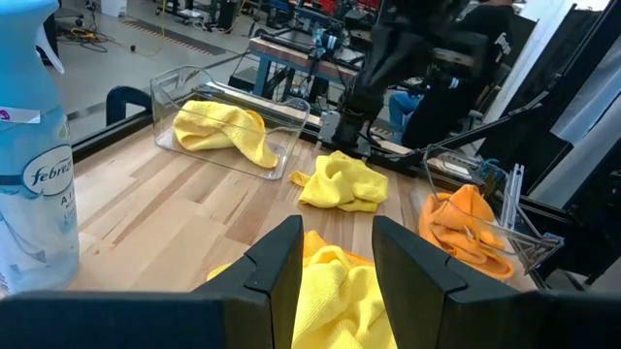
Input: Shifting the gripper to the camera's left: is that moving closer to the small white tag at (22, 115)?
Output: Yes.
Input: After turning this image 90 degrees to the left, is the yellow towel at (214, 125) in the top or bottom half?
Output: Bottom.
